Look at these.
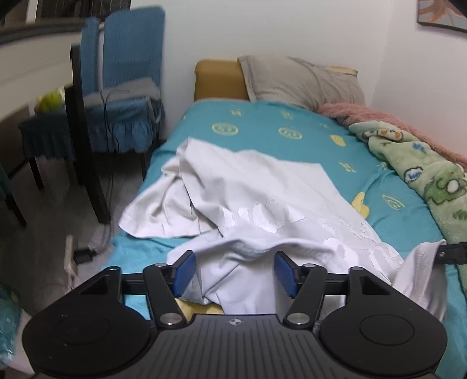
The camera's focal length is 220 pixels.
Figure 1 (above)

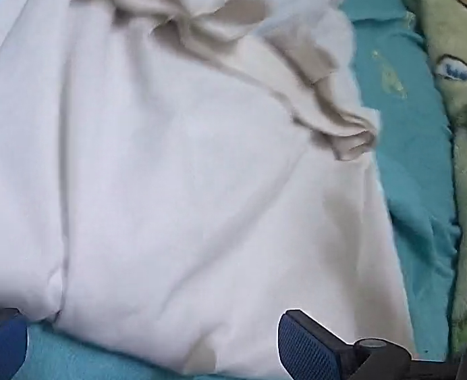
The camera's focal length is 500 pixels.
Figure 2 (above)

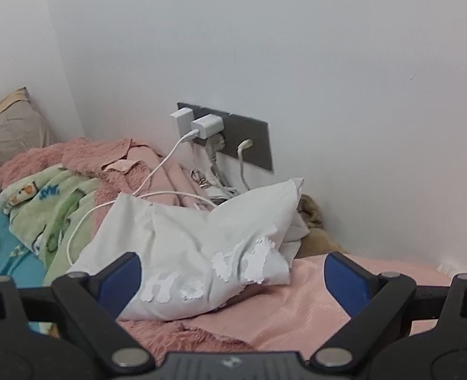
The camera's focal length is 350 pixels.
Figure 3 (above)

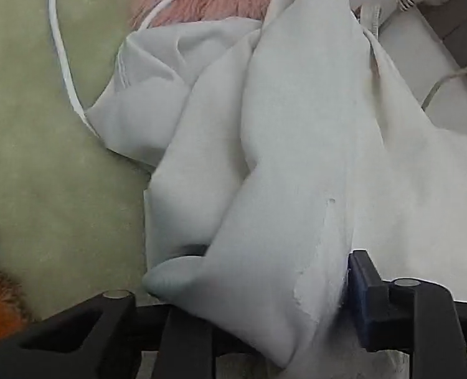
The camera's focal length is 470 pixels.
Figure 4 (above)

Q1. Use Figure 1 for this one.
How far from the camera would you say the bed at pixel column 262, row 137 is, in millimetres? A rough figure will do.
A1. Around 581 mm

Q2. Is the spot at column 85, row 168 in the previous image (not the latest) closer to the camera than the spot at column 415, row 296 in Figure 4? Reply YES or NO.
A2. NO

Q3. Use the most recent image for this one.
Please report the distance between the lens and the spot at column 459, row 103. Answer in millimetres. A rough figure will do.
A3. Around 421 mm

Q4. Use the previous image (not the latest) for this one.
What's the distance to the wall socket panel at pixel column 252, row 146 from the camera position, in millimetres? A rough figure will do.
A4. Around 567 mm

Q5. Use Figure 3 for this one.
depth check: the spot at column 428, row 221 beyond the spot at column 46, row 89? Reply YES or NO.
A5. NO

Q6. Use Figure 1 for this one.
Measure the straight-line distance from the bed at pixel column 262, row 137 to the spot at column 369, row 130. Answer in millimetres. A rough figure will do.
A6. Around 441 mm

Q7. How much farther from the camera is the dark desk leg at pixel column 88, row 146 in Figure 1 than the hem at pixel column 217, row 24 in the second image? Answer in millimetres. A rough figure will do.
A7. 332 mm

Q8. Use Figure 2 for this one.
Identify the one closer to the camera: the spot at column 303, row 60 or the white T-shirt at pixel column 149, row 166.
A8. The white T-shirt at pixel column 149, row 166

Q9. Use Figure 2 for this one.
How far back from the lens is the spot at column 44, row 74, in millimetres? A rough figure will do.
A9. Around 205 mm

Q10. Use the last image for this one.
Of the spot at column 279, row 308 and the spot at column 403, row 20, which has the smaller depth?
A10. The spot at column 279, row 308

